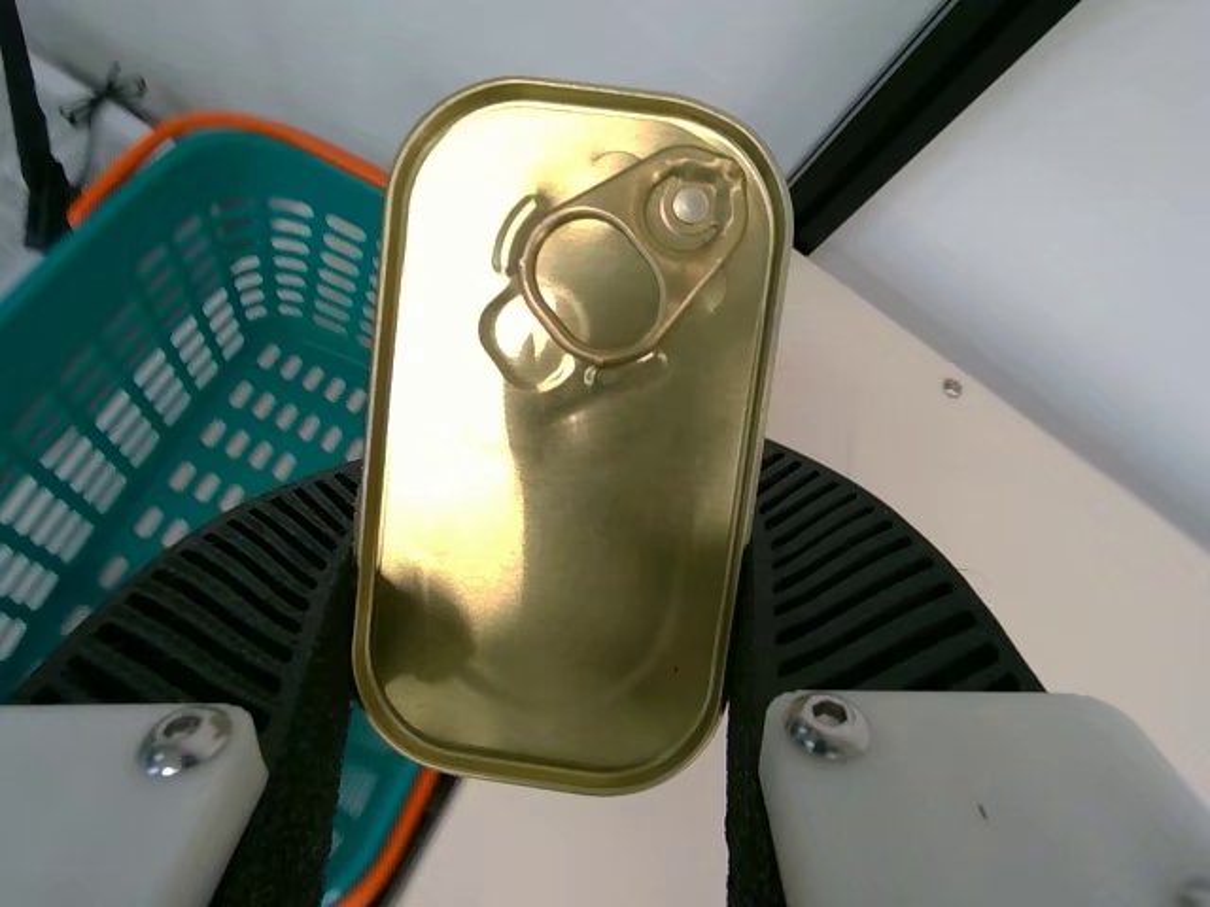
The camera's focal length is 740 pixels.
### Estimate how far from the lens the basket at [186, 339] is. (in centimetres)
It's about 46.6 centimetres away.

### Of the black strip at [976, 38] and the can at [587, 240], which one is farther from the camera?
The black strip is farther.

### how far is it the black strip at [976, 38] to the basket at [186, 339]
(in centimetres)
~47.6 centimetres

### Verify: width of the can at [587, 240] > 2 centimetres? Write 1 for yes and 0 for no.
1

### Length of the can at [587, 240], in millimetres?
around 93 millimetres

